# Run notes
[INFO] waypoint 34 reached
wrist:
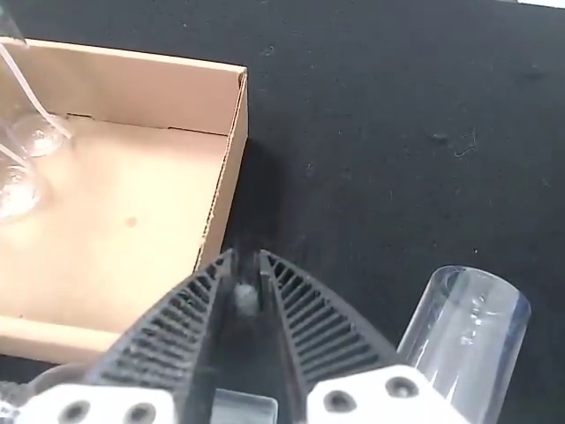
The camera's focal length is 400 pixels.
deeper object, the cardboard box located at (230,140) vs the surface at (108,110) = surface at (108,110)
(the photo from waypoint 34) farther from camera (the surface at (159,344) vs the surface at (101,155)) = surface at (101,155)
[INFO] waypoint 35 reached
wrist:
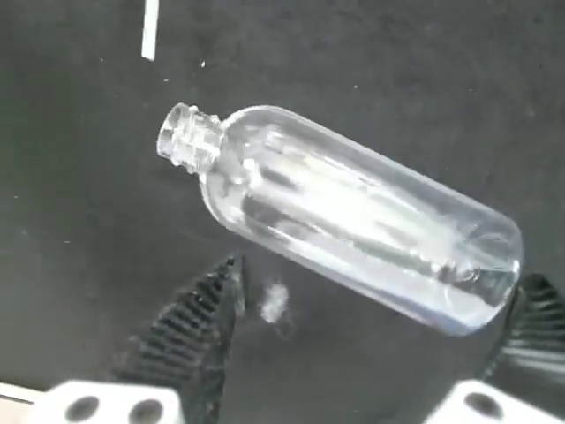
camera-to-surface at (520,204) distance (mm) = 152
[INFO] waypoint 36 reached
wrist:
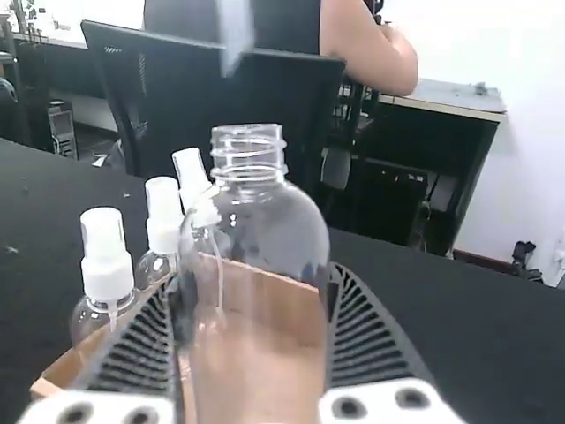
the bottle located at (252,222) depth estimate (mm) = 110
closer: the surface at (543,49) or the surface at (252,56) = surface at (252,56)
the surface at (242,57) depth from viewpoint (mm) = 736
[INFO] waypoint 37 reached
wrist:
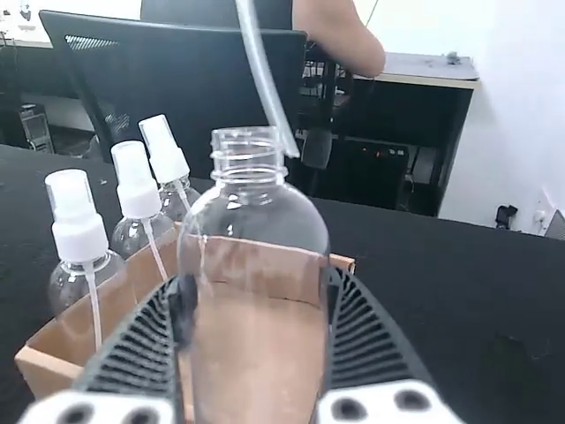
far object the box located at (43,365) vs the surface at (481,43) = surface at (481,43)
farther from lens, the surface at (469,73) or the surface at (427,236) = surface at (469,73)
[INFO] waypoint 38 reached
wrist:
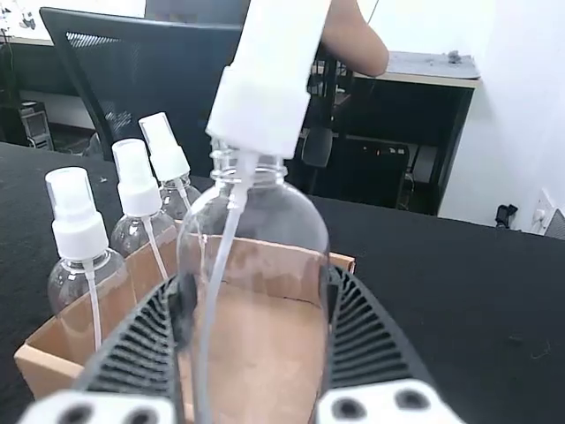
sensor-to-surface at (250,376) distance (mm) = 116
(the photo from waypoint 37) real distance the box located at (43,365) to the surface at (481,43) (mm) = 1942
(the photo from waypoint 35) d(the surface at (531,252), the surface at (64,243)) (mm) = 191
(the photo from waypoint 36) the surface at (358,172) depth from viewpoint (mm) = 1550
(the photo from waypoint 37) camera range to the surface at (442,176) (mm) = 1706
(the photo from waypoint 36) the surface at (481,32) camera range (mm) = 1618
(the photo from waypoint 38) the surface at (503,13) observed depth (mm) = 1484
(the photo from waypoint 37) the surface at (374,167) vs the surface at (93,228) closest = surface at (93,228)
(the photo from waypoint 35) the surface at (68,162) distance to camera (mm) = 153
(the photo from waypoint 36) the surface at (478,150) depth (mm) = 1563
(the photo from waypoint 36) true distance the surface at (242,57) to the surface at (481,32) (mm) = 1322
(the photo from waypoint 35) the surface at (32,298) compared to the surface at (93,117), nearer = surface at (93,117)
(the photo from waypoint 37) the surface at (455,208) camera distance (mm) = 1709
